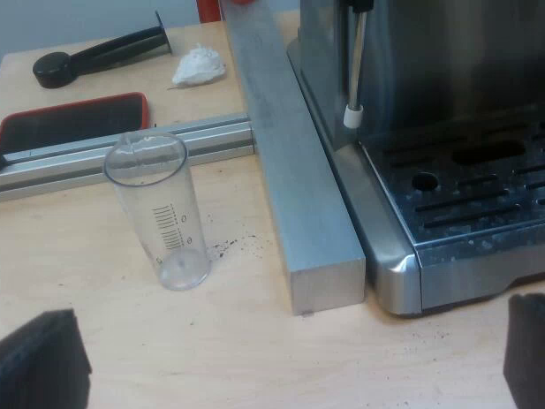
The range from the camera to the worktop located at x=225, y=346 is 36.3 cm.
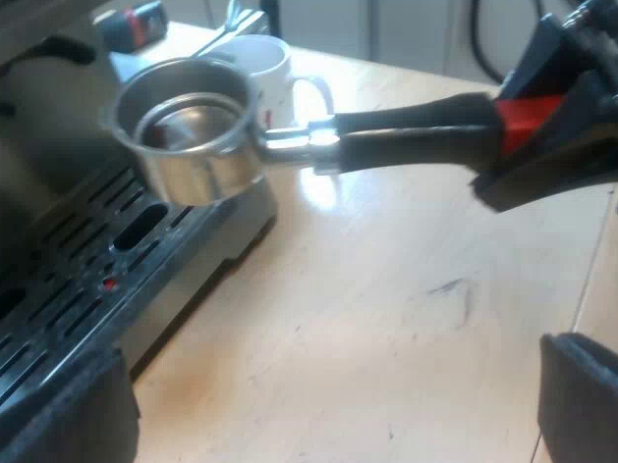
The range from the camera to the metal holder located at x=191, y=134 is 27.4 cm.
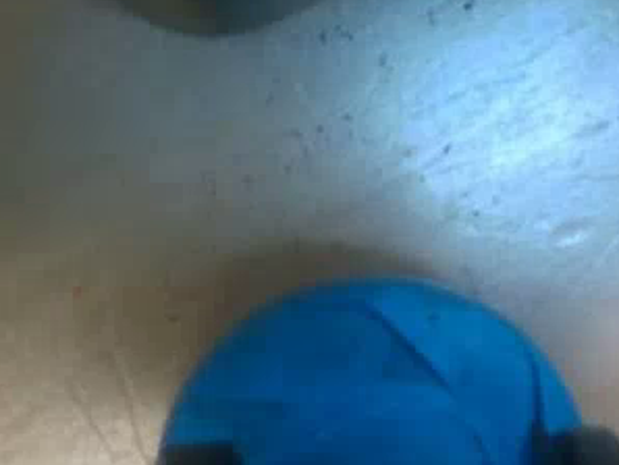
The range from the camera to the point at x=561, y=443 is 11.1 cm.
